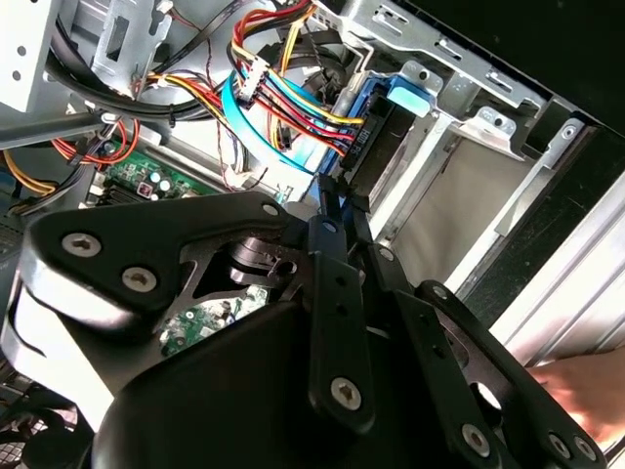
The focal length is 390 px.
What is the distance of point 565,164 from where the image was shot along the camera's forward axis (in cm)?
14.7

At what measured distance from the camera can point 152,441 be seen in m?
0.051

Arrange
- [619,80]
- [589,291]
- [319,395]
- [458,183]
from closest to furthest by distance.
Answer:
[319,395]
[619,80]
[458,183]
[589,291]

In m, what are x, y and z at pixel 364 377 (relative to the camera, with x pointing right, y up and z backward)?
(0.010, -0.026, -0.069)

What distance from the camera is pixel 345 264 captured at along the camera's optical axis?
0.332ft

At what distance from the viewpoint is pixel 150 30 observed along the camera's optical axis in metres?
0.239

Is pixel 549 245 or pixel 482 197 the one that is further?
pixel 482 197

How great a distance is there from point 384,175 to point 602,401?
0.348 metres

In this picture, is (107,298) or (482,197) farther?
(482,197)

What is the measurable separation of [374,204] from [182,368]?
0.131m

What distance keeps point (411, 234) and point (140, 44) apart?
0.765 ft

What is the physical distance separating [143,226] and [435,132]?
0.413 ft

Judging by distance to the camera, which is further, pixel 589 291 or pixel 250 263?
pixel 589 291

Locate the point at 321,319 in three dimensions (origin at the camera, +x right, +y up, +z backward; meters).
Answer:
(0.002, -0.018, -0.077)

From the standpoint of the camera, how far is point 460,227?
23.1cm

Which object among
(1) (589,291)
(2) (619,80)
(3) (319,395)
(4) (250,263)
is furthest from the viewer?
(1) (589,291)

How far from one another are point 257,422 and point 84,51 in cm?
32.7

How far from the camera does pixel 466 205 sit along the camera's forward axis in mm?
234

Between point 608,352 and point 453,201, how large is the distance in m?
0.278

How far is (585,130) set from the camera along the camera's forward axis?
144 mm

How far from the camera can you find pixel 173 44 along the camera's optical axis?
0.954 feet

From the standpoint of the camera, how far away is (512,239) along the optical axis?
0.516 ft

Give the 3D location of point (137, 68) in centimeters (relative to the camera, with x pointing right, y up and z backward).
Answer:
(-11.2, 10.6, -24.8)
